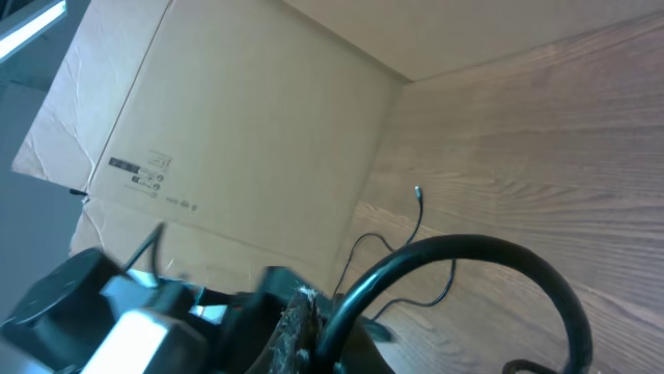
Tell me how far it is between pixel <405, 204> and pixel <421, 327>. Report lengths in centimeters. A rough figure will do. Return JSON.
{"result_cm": 29}

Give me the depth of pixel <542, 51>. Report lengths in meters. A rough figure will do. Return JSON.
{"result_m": 0.60}

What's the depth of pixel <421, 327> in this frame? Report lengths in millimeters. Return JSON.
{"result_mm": 619}

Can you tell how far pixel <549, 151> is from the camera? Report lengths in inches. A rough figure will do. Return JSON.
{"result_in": 20}

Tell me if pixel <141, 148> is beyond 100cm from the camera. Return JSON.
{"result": false}

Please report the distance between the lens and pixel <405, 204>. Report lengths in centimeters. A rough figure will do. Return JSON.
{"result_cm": 80}

